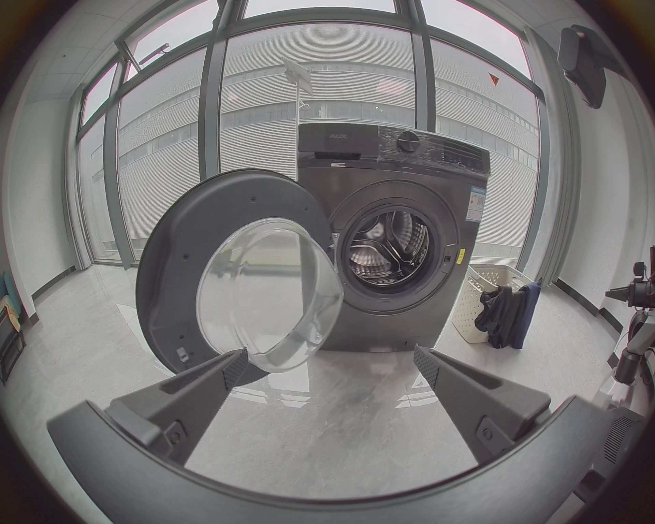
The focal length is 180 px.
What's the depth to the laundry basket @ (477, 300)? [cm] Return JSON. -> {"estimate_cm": 66.0}
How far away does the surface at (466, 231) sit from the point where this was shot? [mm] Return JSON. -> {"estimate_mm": 471}
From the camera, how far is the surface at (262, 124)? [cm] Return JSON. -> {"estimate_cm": 99.1}
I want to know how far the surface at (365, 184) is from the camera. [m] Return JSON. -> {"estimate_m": 0.447}
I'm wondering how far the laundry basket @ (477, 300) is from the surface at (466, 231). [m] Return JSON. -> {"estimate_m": 0.422}
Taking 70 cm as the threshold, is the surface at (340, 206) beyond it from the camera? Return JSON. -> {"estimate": false}
